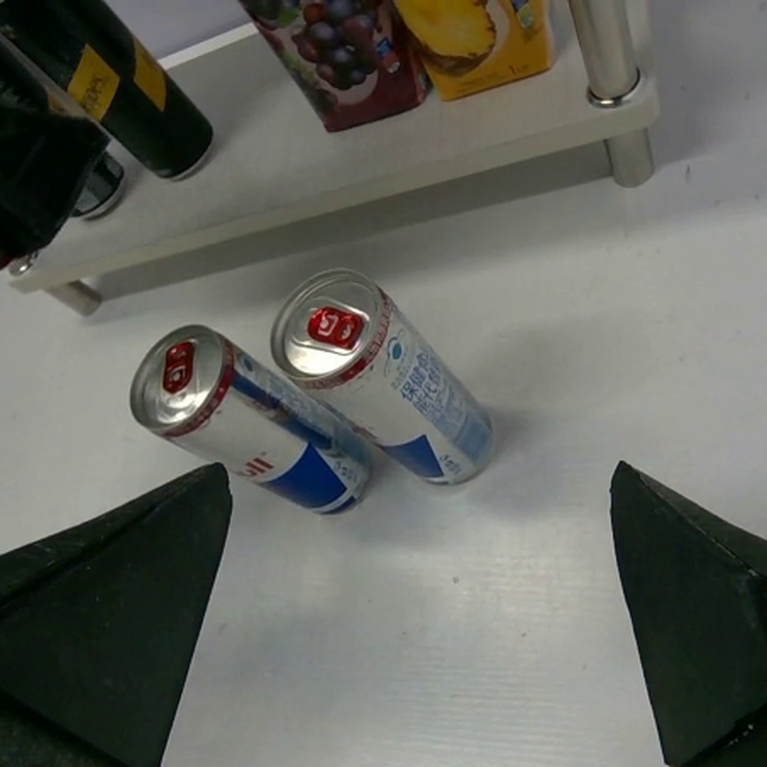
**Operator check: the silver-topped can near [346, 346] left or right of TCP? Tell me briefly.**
Left for the silver-topped can near [346, 346].

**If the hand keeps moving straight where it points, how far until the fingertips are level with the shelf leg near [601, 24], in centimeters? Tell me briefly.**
Roughly 25.3 centimetres ahead of the tips.

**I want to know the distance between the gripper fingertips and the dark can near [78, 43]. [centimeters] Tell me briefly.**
Around 38.6 centimetres, I'd say.

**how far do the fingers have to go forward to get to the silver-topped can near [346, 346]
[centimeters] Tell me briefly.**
About 10.0 centimetres.

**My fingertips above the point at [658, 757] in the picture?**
Yes.

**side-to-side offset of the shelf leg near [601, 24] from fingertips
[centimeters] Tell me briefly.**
Maybe 7.9 centimetres to the right.

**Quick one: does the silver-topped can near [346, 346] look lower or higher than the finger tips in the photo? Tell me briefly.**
In the photo, the silver-topped can near [346, 346] appears higher than the finger tips.

